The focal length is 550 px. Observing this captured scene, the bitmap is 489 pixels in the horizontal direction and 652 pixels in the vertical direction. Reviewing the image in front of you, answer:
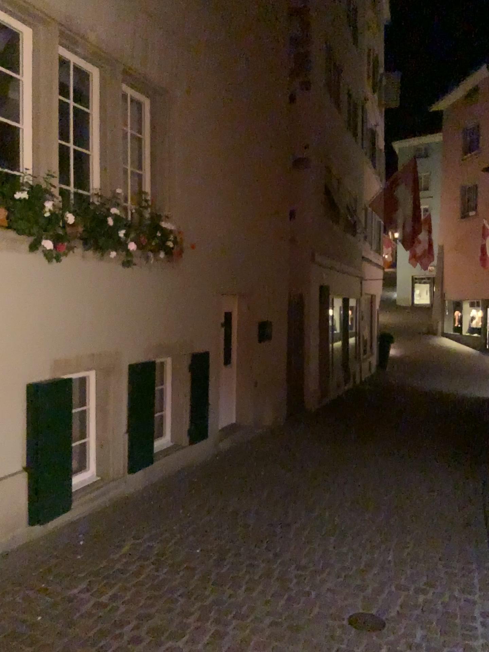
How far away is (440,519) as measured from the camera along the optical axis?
4551mm

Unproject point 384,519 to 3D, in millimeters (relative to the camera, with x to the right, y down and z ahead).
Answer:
(1163, 1654, 4496)

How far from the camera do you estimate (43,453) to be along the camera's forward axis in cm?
397

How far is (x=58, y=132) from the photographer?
4262 millimetres

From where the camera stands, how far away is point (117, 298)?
4863 millimetres

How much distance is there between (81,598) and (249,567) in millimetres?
1058

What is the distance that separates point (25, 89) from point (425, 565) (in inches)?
170

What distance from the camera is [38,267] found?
395 centimetres

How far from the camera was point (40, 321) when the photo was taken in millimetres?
4031

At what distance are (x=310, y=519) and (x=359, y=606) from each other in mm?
1317

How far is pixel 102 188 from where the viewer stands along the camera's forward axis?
4.79 metres

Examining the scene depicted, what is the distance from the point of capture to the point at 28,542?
3.82m

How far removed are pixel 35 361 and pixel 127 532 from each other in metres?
1.45

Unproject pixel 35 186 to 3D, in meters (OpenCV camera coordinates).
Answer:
(-1.43, -0.91, 3.75)

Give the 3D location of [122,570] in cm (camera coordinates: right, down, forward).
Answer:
(-77, 160, 348)

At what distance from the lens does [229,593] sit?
3.21m
